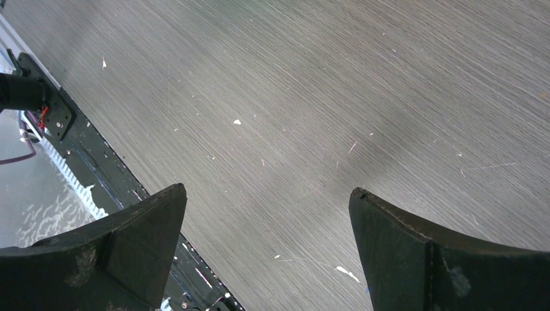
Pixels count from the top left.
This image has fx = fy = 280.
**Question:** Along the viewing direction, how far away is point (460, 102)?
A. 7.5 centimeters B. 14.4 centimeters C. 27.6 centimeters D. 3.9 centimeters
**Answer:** C

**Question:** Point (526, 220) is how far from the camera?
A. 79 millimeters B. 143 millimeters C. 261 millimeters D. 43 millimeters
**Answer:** C

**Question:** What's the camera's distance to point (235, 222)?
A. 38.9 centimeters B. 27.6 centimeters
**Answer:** A

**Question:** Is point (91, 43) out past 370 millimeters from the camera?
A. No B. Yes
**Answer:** B

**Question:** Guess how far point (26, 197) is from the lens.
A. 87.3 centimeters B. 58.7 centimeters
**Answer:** B

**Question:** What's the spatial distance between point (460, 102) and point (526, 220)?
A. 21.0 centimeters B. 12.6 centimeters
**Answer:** B

